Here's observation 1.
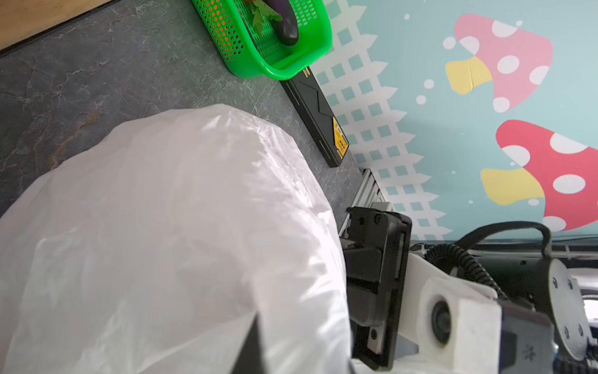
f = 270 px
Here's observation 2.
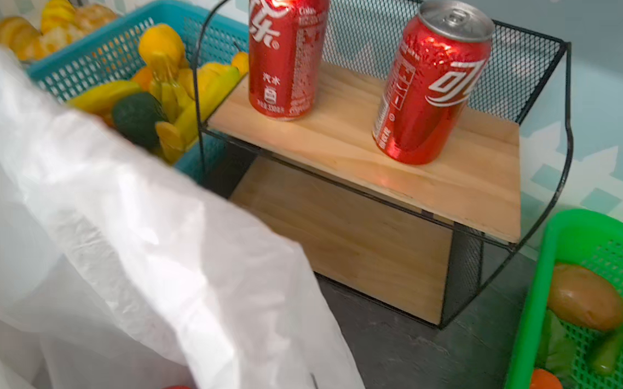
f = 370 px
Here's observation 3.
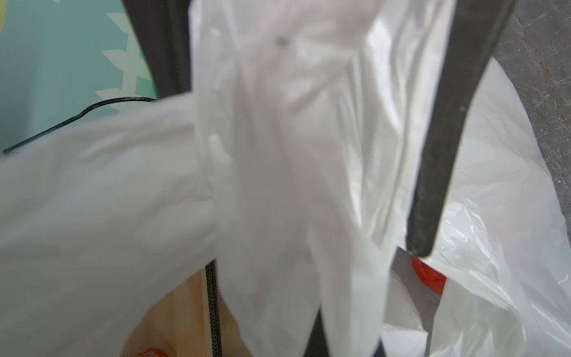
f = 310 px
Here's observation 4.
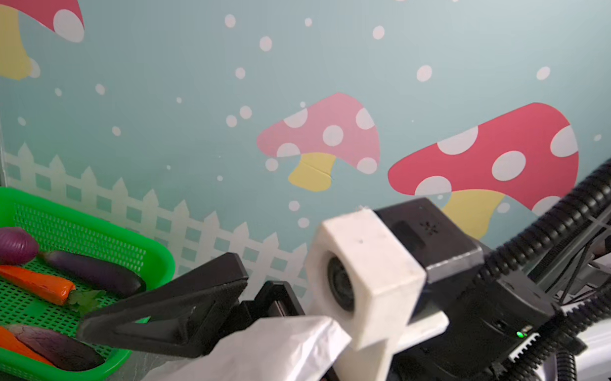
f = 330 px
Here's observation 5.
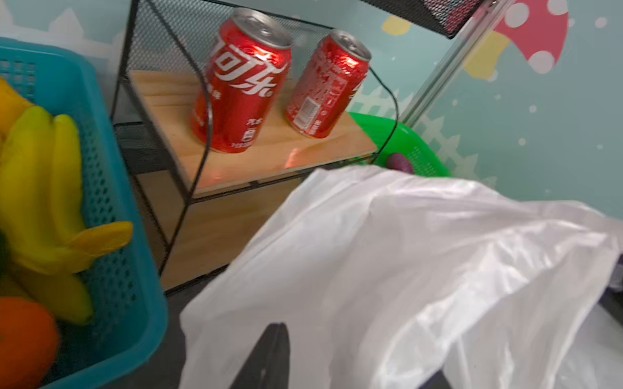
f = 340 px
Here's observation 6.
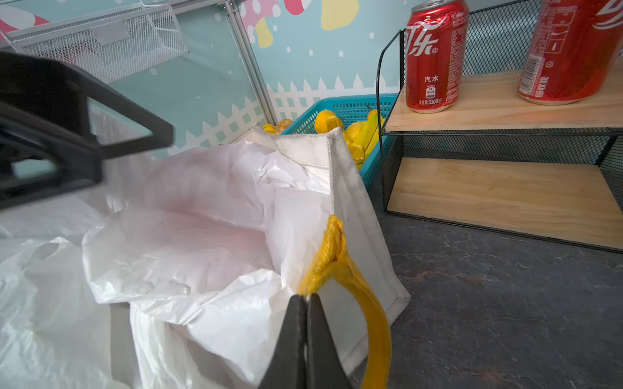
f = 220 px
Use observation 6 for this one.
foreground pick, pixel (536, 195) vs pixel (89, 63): pixel (536, 195)
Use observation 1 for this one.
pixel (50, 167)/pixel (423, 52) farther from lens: pixel (423, 52)
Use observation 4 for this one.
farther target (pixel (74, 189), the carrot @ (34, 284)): pixel (74, 189)
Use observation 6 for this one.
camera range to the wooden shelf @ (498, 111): 26.0 cm
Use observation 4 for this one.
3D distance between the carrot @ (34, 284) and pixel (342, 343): 58.4 cm
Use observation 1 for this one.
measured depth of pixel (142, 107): 33.2 cm
